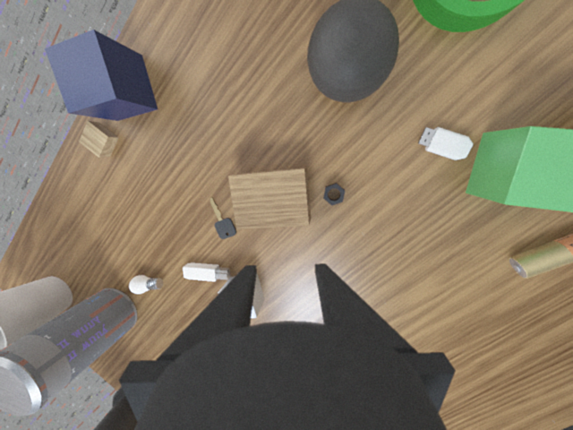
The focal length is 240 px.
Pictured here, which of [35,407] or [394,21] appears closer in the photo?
[394,21]

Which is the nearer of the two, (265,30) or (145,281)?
(265,30)

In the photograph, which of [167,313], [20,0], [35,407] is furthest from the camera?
[20,0]

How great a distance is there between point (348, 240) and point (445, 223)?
9.3cm

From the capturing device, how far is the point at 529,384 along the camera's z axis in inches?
10.15

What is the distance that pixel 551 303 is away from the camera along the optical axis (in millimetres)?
234

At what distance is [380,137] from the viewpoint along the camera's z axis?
22.4 cm

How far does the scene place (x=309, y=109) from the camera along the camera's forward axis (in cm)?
22.9

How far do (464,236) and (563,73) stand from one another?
0.484 ft

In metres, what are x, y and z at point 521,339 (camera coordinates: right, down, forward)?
(0.242, 0.129, 0.248)

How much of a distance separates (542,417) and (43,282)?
623 mm

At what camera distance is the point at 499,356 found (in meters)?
0.256

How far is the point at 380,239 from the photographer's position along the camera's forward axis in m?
0.247

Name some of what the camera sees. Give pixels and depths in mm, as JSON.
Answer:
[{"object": "key", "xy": [223, 223], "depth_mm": 270}, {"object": "nut", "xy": [337, 200], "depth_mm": 236}, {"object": "cube", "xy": [101, 77], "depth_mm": 202}, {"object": "block", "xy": [270, 198], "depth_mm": 228}, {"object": "ball", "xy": [353, 49], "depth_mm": 155}, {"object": "plug", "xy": [446, 142], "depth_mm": 209}]

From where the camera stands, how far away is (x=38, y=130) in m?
1.117

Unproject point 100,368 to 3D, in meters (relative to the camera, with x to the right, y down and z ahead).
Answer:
(-0.286, 0.236, 0.369)

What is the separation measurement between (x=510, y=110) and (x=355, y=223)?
159 mm

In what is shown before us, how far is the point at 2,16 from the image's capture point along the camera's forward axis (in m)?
1.012
